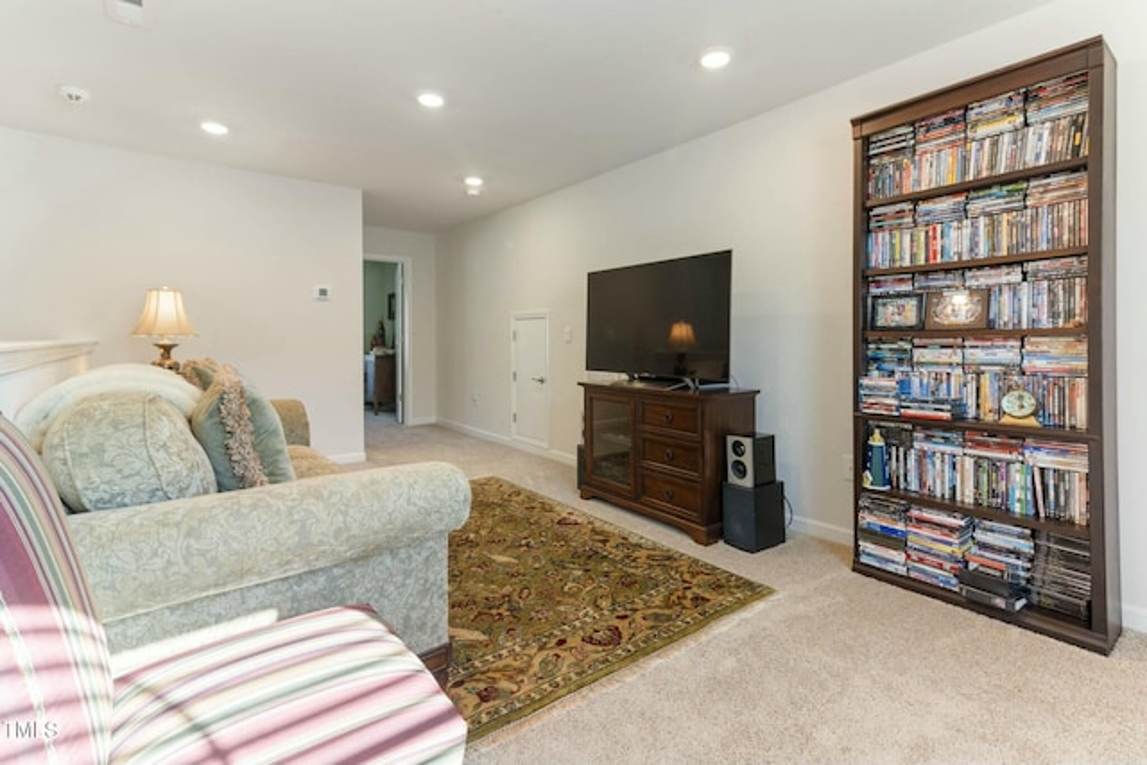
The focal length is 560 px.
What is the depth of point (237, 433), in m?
1.611
